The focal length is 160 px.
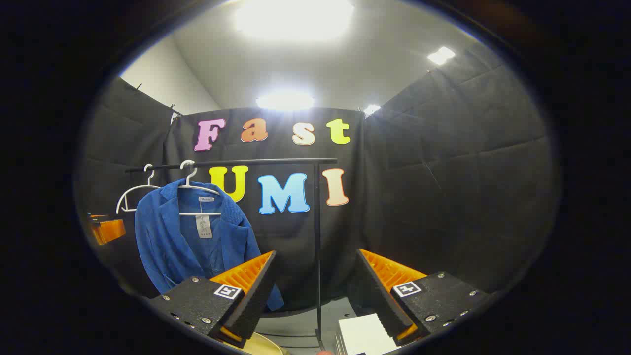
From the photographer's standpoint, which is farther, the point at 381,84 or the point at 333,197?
the point at 381,84

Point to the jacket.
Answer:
[172, 241]

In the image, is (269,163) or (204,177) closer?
(269,163)

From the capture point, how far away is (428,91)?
0.559 meters

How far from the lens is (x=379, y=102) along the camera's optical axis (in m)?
2.770

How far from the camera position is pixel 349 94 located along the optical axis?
2.594 meters

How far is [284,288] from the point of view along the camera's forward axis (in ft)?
2.948

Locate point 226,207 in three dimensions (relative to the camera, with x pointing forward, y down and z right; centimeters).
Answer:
(43.7, 9.3, -28.8)

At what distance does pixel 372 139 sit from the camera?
1107 mm

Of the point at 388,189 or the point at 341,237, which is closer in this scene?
the point at 388,189

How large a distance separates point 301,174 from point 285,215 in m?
0.339

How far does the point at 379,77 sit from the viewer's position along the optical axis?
6.480 feet

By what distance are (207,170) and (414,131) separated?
139.3 cm

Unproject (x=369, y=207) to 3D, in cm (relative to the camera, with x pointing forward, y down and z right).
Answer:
(101.9, 19.9, 36.0)

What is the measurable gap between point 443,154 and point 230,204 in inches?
33.98

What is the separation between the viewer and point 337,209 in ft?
3.564

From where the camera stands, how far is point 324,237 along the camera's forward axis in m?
1.044

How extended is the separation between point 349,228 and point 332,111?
1132 millimetres
